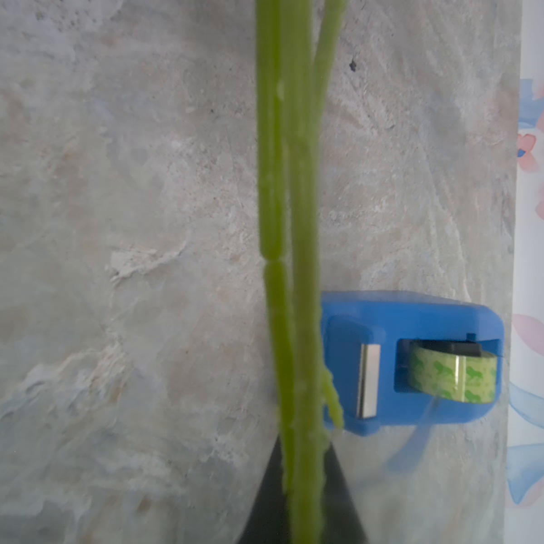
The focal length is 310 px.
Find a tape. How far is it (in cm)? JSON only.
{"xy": [452, 370], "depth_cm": 13.2}
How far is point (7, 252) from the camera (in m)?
0.084
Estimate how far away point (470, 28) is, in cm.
23.3
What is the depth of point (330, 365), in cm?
12.1
